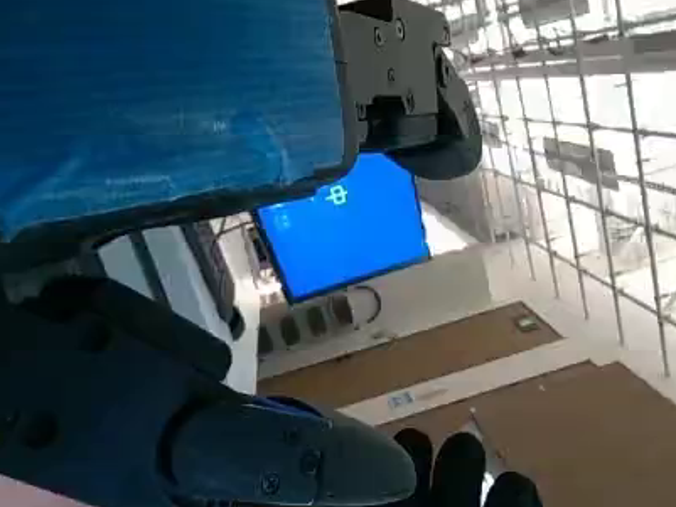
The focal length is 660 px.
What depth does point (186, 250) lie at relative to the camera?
126.2 cm

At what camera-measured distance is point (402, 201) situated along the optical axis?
4.620 ft

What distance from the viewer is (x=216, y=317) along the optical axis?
51.40 inches

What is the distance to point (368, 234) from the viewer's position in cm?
142.8

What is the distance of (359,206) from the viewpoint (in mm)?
1405

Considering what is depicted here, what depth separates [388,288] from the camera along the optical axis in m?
4.782

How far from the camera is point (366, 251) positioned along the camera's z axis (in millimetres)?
1443

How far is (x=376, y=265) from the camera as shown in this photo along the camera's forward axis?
1454mm
